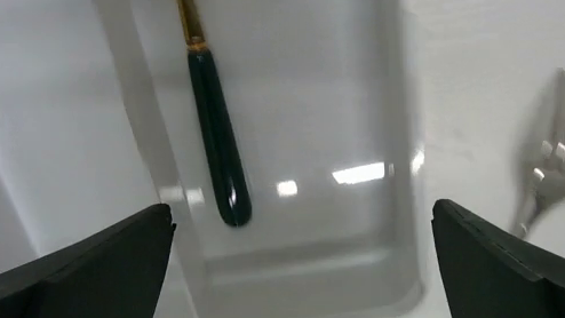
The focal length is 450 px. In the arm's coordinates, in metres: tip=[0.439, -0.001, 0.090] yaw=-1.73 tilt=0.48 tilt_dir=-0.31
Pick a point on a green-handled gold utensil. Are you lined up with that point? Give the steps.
Green-handled gold utensil: at (215, 129)
Where the gripper would land: (295, 145)
Error right in the image ≈ -0.032 m
Error up in the image ≈ 0.013 m
Image right, in the arm's axes = (cos(yaw), sin(yaw)) = (cos(-1.73), sin(-1.73)) = (-0.159, -0.987)
Image up, in the arm's axes = (-sin(yaw), cos(yaw)) = (0.987, -0.159)
Move = error right × image right + error up × image up = -0.032 × (-0.159, -0.987) + 0.013 × (0.987, -0.159) = (0.018, 0.030) m
Target = tip + move = (0.439, -0.001) + (0.018, 0.030) = (0.457, 0.029) m
Distance to move = √(0.018² + 0.030²) = 0.035 m
Lined up (within 0.02 m)? 0.035 ≥ 0.02, so no
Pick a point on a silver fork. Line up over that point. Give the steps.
Silver fork: at (558, 166)
Where the gripper would land: (295, 145)
Error right in the image ≈ 0.132 m
Error up in the image ≈ -0.018 m
Image right, in the arm's axes = (cos(yaw), sin(yaw)) = (cos(-1.73), sin(-1.73)) = (-0.159, -0.987)
Image up, in the arm's axes = (-sin(yaw), cos(yaw)) = (0.987, -0.159)
Move = error right × image right + error up × image up = 0.132 × (-0.159, -0.987) + (-0.018) × (0.987, -0.159) = (-0.039, -0.127) m
Target = tip + move = (0.439, -0.001) + (-0.039, -0.127) = (0.400, -0.128) m
Distance to move = √((-0.039)² + (-0.127)²) = 0.133 m
Lined up before the move (within 0.02 m)? 0.133 ≥ 0.02, so no
